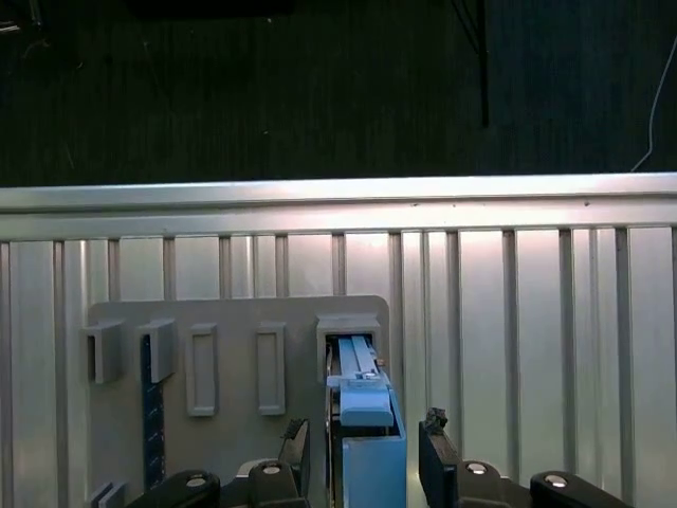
Question: At which pixel can you see a thin blue strip, and how far away, in m?
Answer: (150, 413), 0.266 m

Question: Kindly provide the distance between the point at (427, 196) and the point at (149, 298).
Answer: about 0.206 m

